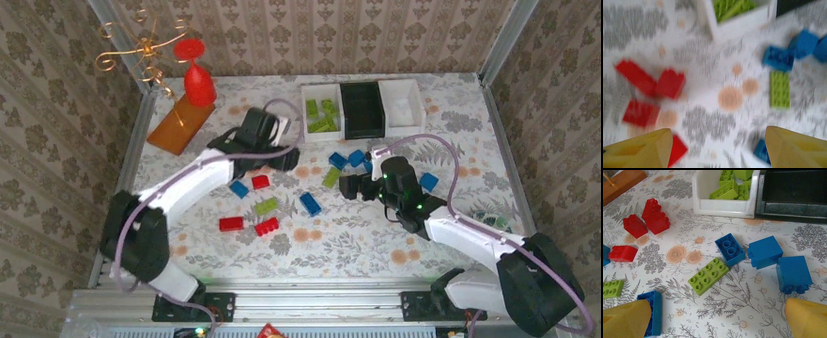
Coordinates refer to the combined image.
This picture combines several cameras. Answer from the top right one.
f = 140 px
<question>Distance between end-effector fingertips and the loose red bricks at <648, 84>?
1) 143 mm
2) 41 mm
3) 77 mm
4) 22 mm</question>
<answer>1) 143 mm</answer>
